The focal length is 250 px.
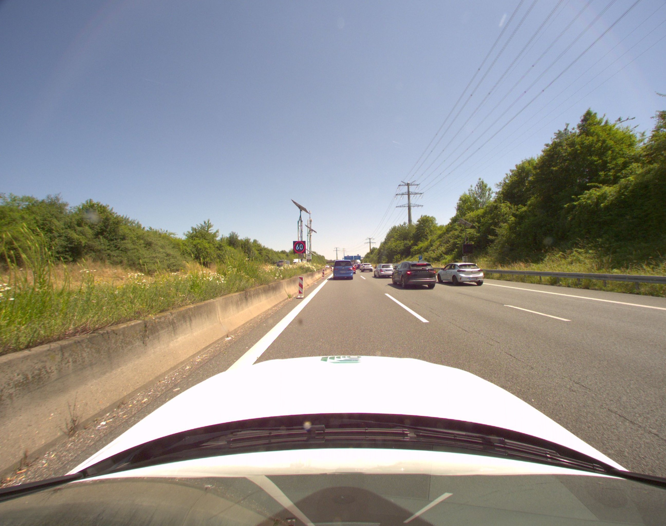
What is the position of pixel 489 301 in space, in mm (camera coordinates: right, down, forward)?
(5616, 1456, 9191)

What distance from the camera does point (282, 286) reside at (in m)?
10.9

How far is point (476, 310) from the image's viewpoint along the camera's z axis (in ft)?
25.2

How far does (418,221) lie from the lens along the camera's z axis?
70.2 metres

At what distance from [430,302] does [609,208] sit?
19665 mm

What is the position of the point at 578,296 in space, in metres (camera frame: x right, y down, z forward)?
(9.71, 1.39, 10.05)

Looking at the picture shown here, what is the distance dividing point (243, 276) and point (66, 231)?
30329mm

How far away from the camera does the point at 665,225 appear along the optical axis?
48.1ft

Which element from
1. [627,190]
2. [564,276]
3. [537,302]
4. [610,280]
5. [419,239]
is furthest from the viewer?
[419,239]

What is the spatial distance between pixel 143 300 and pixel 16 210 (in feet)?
102

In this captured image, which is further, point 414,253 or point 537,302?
point 414,253

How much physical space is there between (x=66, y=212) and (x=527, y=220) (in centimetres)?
4584

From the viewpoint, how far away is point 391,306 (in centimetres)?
853

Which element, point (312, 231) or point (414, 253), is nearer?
point (312, 231)

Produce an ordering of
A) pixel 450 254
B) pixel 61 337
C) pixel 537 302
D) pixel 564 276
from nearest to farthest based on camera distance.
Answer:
pixel 61 337 → pixel 537 302 → pixel 564 276 → pixel 450 254

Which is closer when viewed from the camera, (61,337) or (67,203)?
(61,337)

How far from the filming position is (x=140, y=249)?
3376 centimetres

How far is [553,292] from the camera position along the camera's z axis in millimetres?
11185

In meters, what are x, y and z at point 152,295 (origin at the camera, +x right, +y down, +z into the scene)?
(-3.16, 0.57, 4.26)

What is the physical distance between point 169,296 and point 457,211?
164 feet

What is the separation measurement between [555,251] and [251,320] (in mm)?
24583

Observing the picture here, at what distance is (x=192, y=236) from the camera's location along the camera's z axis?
4857 centimetres

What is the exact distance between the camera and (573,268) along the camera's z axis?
14470mm
